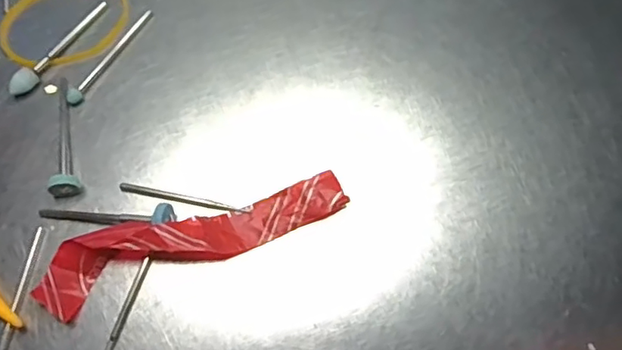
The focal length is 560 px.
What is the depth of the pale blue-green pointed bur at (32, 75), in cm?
19.8
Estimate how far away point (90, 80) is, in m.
0.197
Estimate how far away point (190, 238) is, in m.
0.166
